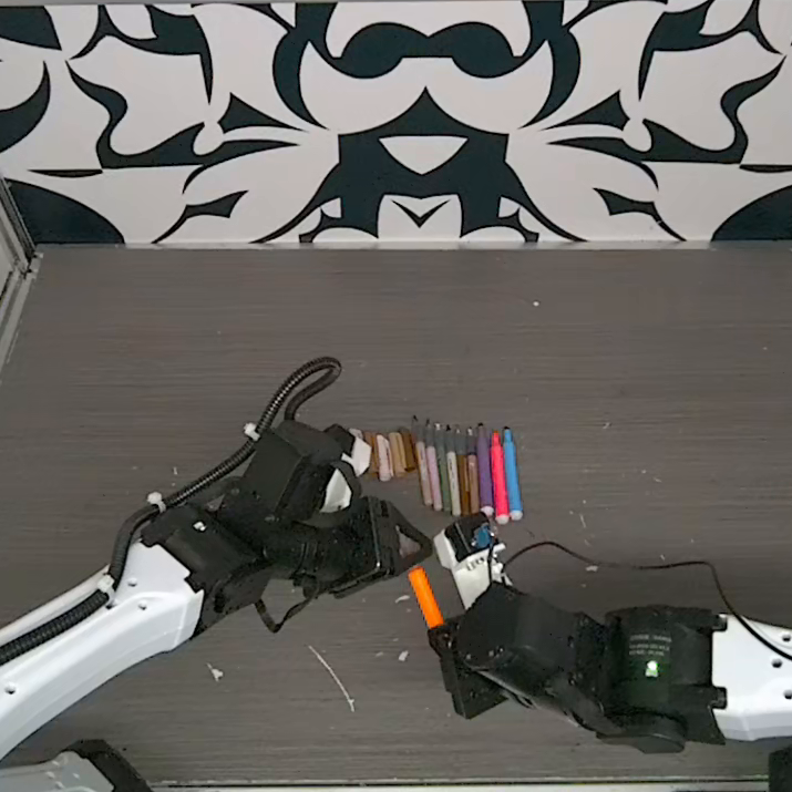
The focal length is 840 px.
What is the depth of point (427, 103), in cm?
110.0
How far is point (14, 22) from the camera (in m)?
1.00
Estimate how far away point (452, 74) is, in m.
1.06
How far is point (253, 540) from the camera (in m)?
0.63
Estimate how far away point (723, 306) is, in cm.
120.4
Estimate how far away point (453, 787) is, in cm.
78.9
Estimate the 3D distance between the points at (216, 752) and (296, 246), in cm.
70.8
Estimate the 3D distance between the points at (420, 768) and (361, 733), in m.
0.07
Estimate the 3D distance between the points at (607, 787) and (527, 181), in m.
0.76
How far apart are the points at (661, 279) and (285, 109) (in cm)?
60.7
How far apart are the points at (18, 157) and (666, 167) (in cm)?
89.6
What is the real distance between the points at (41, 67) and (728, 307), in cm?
97.9
